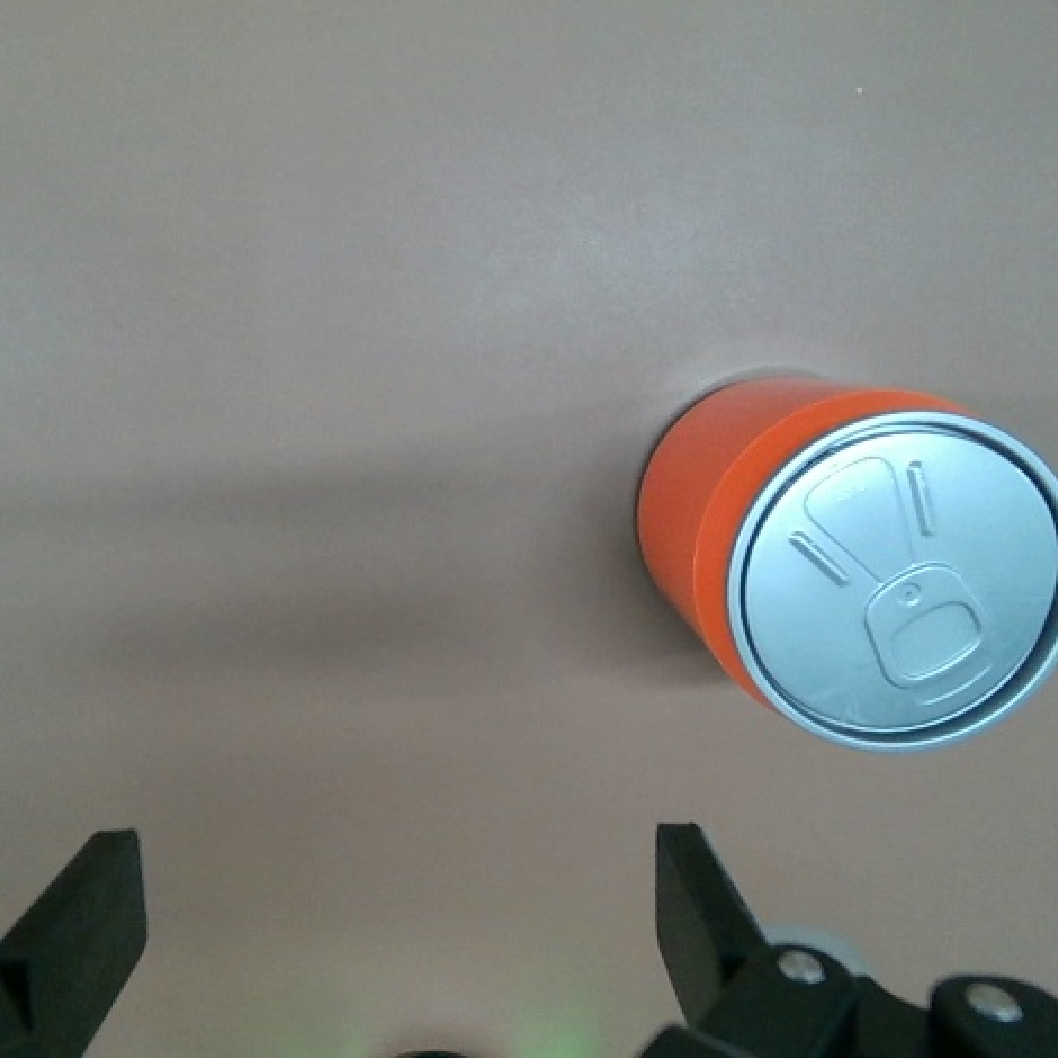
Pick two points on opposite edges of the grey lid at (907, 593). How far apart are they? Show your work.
Real size ≈ 16.2 cm
Edges: (907, 415), (907, 748)
Size in pixels = 748 - 415 = 333 px
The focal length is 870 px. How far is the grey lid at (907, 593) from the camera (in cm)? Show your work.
Depth = focal length * real size / size in pixels = 870 * 16.2 / 333 = 42.3 cm
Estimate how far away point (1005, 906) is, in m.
0.657
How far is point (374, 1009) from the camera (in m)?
0.699
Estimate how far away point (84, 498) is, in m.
0.625
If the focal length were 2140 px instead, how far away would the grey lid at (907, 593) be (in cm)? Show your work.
Depth = focal length * real size / size in pixels = 2140 * 16.2 / 333 = 104.1 cm
